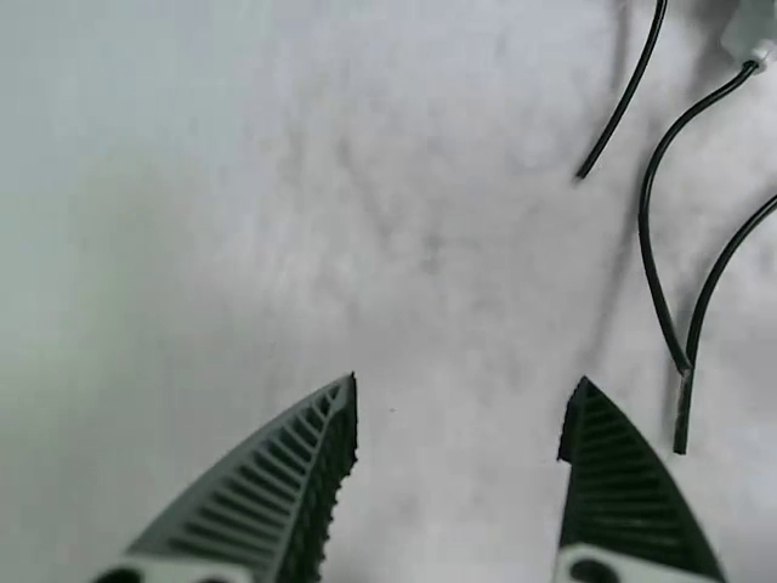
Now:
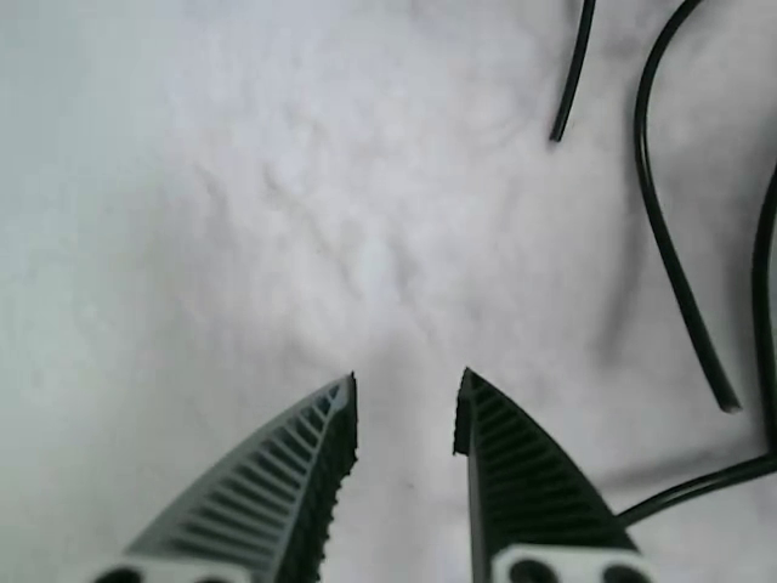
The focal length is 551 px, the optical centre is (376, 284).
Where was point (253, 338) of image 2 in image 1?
[295, 268]
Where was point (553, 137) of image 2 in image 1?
[579, 174]
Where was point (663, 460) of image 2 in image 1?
hidden
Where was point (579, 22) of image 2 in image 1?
[620, 96]
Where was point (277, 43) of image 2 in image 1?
[381, 41]
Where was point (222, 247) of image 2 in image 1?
[289, 188]
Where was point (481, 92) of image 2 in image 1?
[533, 126]
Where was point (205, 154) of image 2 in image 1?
[296, 111]
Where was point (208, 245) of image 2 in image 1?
[277, 184]
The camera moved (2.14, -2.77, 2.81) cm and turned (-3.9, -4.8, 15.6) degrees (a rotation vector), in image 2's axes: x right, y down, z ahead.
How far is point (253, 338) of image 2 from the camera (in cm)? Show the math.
In image 1: (295, 268)
Lens distortion: small
Without the rotation = (295, 268) rotated by (3.9, 4.8, -15.6) degrees = (335, 247)
Parallax in y = 247 - 338 = -91 px
Pixels from centre = 247 - 284 = -37 px
Depth = (focal length × move down - pixels from centre × move ahead) / parallax = (551 × (-2.77) - (-37) × 2.81) / (-91) = (-1526.27 - (-103.97)) / (-91) = -1422.3 / (-91) = 15.6 cm
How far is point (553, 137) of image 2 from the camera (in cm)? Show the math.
In image 1: (579, 174)
Lens distortion: small
Without the rotation = (579, 174) rotated by (3.9, 4.8, -15.6) degrees = (592, 70)
Parallax in y = 70 - 137 = -67 px
Pixels from centre = 70 - 284 = -214 px
Depth = (focal length × move down - pixels from centre × move ahead) / parallax = (551 × (-2.77) - (-214) × 2.81) / (-67) = (-1526.27 - (-601.34)) / (-67) = -924.93 / (-67) = 13.8 cm
